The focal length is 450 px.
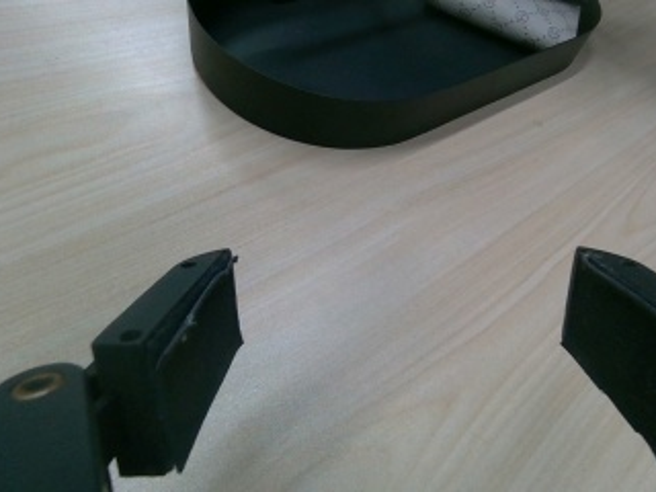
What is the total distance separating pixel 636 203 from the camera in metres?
0.232

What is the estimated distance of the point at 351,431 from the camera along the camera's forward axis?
0.147 meters

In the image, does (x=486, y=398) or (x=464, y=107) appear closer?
(x=486, y=398)

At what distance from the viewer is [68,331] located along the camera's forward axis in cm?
15.2

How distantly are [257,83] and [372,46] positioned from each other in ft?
0.344

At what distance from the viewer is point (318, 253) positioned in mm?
183

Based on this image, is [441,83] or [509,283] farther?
[441,83]

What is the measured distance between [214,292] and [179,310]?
12 millimetres

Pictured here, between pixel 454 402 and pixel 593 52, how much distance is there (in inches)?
11.89

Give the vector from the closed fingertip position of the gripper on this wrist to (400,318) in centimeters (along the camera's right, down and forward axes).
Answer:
(1.1, 2.1, 6.0)

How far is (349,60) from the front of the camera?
25.7 centimetres

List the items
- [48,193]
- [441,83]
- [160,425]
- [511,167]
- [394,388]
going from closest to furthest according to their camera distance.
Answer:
[160,425] < [394,388] < [48,193] < [511,167] < [441,83]

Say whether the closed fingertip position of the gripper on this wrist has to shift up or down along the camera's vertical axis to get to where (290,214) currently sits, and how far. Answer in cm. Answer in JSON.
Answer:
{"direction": "up", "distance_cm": 2.1}

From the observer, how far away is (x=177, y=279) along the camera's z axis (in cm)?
8.4

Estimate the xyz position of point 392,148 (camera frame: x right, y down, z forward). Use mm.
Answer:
(33, -49, 224)

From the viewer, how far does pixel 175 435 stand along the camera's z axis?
70 millimetres

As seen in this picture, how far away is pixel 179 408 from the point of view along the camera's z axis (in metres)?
0.071

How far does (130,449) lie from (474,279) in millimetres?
152

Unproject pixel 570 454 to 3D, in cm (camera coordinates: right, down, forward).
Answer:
(8.7, 7.4, 15.2)

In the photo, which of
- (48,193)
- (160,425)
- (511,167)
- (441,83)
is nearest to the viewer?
(160,425)

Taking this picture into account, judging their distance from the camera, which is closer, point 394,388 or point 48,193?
point 394,388

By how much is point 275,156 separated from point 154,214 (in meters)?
0.059

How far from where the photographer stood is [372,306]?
0.569 feet

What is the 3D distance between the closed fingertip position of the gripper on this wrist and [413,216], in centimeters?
9.4

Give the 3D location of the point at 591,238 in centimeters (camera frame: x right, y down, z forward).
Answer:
(13.1, -0.4, 21.1)

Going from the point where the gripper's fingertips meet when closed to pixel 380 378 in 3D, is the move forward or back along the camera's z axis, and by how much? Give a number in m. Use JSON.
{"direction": "forward", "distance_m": 0.045}

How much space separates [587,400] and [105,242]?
7.57 inches
